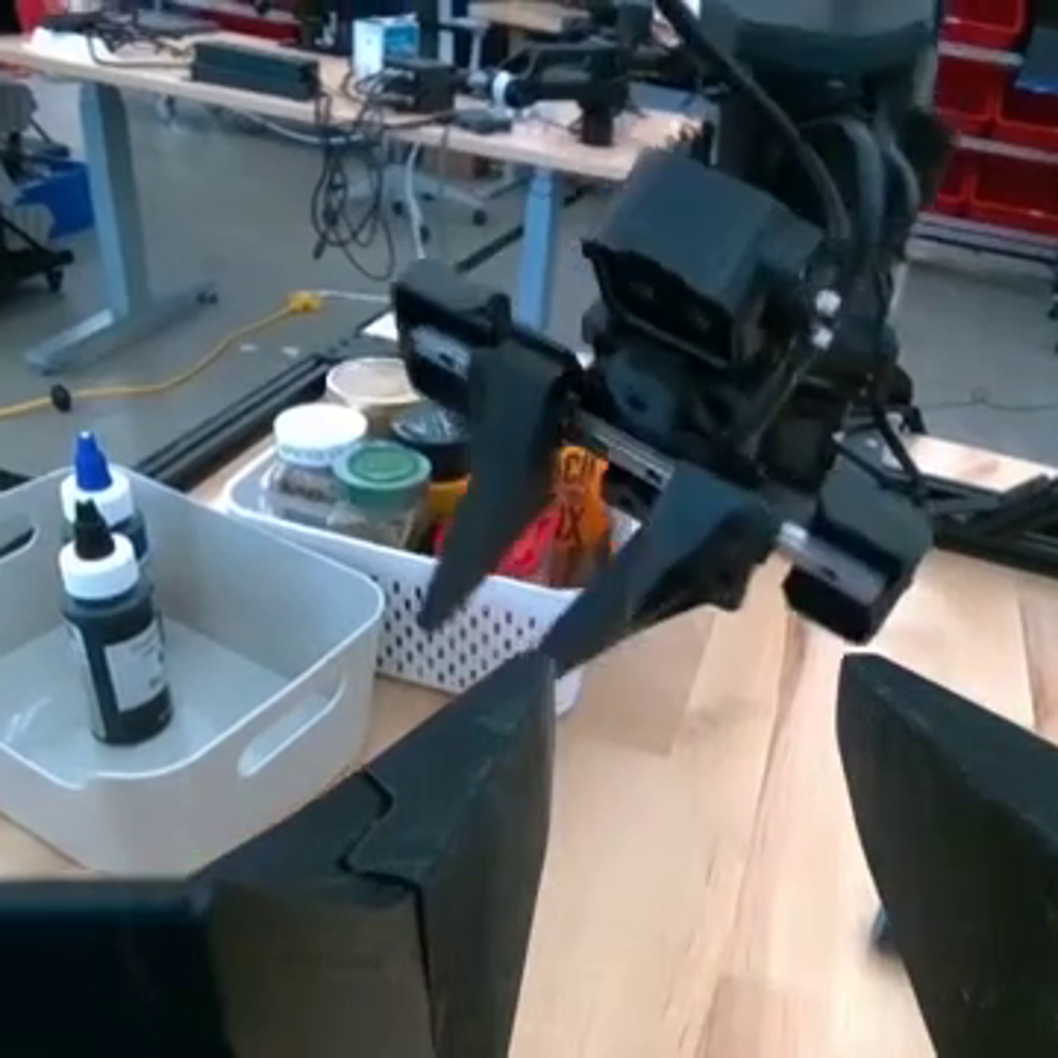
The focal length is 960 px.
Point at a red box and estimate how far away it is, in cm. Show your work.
Position in the image: (1035, 195)
Edge pixels: (1031, 231), (1045, 162)
Span in pixels = √((1045 - 1031)² + (231 - 162)²) = 70 px
Physical span ≈ 29.0 cm
Depth = focal length × physical span / span in pixels = 960 × 29.0 / 70 = 397.7 cm
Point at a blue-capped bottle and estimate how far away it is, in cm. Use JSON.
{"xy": [95, 483], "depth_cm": 41.0}
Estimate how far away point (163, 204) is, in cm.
366.6
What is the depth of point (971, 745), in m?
0.080
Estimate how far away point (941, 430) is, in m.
2.879
